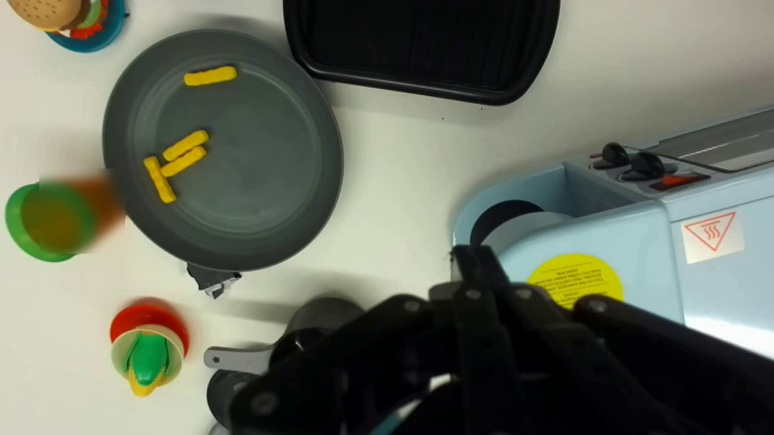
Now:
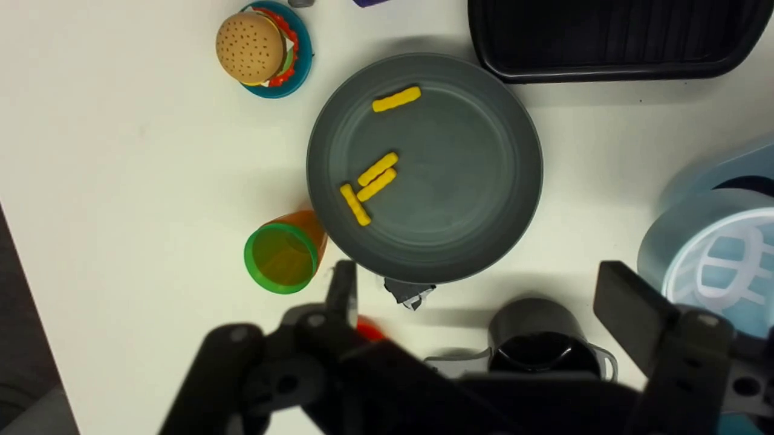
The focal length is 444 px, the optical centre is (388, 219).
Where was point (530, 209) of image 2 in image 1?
[331, 203]
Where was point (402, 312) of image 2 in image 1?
[203, 300]
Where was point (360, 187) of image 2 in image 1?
[166, 161]
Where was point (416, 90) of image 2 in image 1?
[231, 70]
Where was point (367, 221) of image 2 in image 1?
[171, 198]
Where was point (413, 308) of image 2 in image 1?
[214, 296]
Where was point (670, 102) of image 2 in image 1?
[467, 124]
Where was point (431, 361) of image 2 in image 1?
[215, 351]
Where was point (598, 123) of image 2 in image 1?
[404, 133]
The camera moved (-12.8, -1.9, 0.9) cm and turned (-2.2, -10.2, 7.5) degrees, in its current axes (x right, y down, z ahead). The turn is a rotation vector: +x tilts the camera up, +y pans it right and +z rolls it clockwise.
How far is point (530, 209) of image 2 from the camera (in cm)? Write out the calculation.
Match in image 1: (331, 203)
Lens distortion: small
With the camera's turn undone = (331, 203) rotated by (2.2, 10.2, -7.5) degrees = (407, 188)
Disparity in x = 407 − 530 = -123 px
Pixels from centre = 407 − 388 = 19 px
Depth = (focal length × move right − pixels from centre × move ahead) / disparity = (444 × (-12.8) − 19 × 0.9) / (-123) = (-5683.2 − 17.1) / (-123) = -5700.3 / (-123) = 46.3 cm
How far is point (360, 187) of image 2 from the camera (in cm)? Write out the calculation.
Match in image 1: (166, 161)
Lens distortion: small
With the camera's turn undone = (166, 161) rotated by (2.2, 10.2, -7.5) degrees = (251, 171)
Disparity in x = 251 − 360 = -109 px
Pixels from centre = 251 − 388 = -137 px
Depth = (focal length × move right − pixels from centre × move ahead) / disparity = (444 × (-12.8) − (-137) × 0.9) / (-109) = (-5683.2 − (-123.3)) / (-109) = -5559.9 / (-109) = 51.0 cm
